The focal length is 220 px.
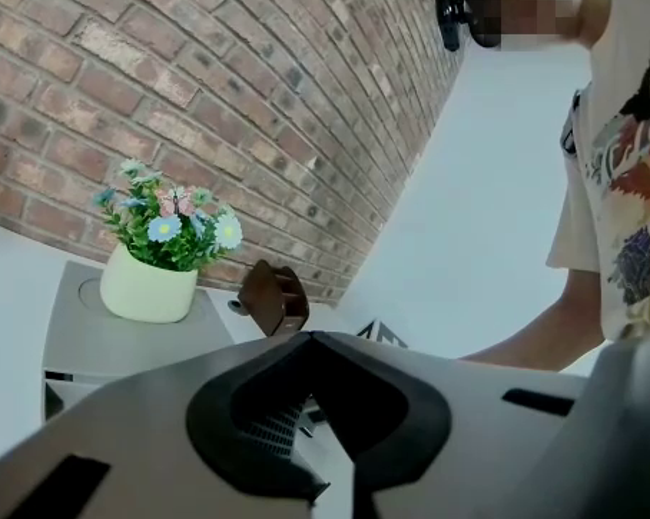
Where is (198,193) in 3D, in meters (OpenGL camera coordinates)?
(-0.196, 0.099, -0.292)

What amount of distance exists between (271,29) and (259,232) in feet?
1.499

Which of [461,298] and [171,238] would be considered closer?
[171,238]

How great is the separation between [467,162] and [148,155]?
1.094 meters

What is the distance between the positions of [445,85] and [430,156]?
15.77 inches

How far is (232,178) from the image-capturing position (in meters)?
0.400

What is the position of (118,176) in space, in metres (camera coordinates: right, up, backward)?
(-0.344, 0.128, -0.252)

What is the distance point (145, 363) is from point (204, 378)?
197 millimetres

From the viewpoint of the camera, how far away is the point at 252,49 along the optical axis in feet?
0.917

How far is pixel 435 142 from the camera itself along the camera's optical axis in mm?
875

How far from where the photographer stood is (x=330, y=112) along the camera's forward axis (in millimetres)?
473

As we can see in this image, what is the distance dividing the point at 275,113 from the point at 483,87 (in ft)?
3.756

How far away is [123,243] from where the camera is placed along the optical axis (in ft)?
0.641

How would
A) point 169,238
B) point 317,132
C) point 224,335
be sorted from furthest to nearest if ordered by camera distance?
point 317,132 → point 224,335 → point 169,238

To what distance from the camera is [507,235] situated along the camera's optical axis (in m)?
0.698

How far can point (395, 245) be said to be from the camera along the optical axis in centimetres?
91.3

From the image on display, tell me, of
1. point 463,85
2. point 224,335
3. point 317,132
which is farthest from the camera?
point 463,85

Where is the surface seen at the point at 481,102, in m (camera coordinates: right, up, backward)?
(0.794, 0.737, -0.772)

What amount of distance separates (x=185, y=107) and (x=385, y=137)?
63.0 cm

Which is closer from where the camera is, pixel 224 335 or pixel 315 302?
pixel 224 335

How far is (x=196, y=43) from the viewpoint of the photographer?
0.712ft

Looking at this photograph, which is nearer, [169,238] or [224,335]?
[169,238]

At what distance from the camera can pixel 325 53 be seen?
375 millimetres
